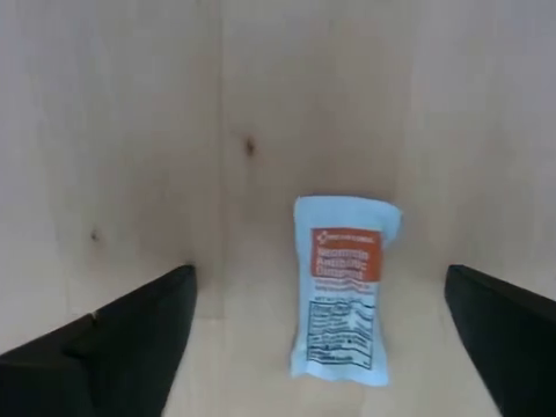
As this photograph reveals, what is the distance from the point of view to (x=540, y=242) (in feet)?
0.345

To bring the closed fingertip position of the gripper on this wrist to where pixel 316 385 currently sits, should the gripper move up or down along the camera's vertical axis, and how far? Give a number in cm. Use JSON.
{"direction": "down", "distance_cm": 3.9}

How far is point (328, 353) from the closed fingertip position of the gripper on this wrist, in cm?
2.6

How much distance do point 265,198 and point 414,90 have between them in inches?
1.82

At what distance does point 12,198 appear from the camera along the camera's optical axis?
0.332 feet

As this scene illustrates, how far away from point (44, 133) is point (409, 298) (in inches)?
4.33

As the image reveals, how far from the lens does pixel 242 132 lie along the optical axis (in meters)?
0.095

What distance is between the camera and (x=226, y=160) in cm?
9.8

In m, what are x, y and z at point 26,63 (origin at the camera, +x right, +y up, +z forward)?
(-0.060, 0.035, 0.090)

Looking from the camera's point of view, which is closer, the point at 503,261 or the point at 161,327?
the point at 161,327

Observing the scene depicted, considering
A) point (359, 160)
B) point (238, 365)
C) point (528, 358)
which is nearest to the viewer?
point (528, 358)

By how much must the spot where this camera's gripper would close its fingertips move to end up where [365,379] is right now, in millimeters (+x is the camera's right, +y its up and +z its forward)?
(16, -34, 9)

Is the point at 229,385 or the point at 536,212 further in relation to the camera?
the point at 229,385

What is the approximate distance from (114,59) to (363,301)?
9.1 cm

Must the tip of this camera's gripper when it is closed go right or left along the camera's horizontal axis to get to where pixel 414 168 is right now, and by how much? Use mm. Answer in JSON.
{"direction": "right", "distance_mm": 24}

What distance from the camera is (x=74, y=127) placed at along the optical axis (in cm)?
9.5

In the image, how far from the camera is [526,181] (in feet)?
0.325

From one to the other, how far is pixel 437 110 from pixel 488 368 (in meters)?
0.063

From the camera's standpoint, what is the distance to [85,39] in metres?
0.088

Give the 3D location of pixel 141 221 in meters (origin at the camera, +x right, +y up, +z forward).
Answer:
(-0.037, -0.004, 0.104)

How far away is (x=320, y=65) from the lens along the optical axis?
0.090 meters

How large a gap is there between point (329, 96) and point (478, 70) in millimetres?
37

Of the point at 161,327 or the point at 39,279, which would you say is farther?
the point at 39,279

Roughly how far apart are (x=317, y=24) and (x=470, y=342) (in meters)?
0.086

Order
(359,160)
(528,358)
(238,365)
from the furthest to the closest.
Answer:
(238,365) > (359,160) > (528,358)

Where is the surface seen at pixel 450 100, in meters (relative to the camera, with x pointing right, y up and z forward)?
(0.043, 0.027, 0.092)

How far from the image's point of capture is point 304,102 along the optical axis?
9.3 cm
